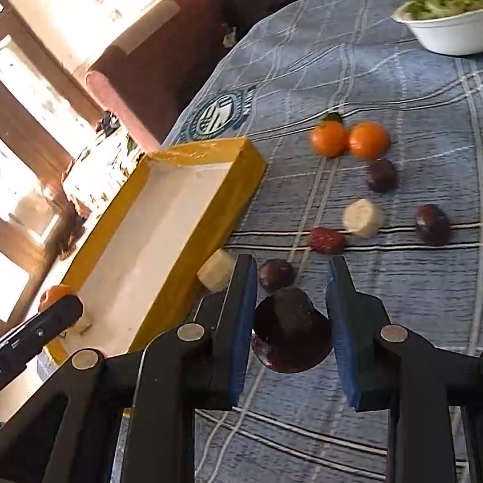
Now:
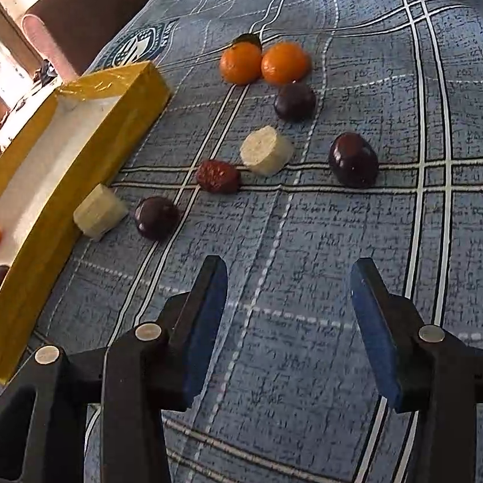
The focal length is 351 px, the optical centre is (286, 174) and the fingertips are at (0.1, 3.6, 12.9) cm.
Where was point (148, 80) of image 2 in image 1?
[248, 154]
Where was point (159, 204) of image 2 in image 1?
[278, 265]
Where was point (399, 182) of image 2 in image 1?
[467, 238]
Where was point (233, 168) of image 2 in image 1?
[337, 232]
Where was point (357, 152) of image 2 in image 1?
[436, 220]
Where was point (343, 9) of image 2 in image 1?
[410, 81]
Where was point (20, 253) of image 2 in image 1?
[152, 308]
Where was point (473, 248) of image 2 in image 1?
out of view
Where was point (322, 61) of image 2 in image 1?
[398, 135]
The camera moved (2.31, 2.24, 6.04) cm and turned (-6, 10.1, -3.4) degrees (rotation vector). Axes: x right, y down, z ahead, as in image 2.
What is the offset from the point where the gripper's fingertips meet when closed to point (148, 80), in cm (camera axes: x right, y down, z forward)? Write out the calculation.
Match in image 1: (248, 154)
Lens distortion: too large to triangulate
Depth ≈ 29.3 cm
Right of the camera ≈ -12.6 cm
Down from the camera ≈ -8.5 cm
Offset = (right, down, depth) - fingertips = (-12.6, -8.5, 29.3) - (0.1, 3.6, 12.9) = (-12.7, -12.1, 16.4) cm
Would closing now pinch that exact spot? no
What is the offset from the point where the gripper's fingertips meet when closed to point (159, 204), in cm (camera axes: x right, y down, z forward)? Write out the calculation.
Match in image 1: (278, 265)
Lens distortion: too large to triangulate
Depth ≈ 20.6 cm
Right of the camera ≈ -7.8 cm
Down from the camera ≈ 1.8 cm
Offset = (right, down, depth) - fingertips = (-7.8, 1.8, 20.6) - (0.1, 3.6, 12.9) = (-7.9, -1.8, 7.7) cm
Would closing now pinch that exact spot? no
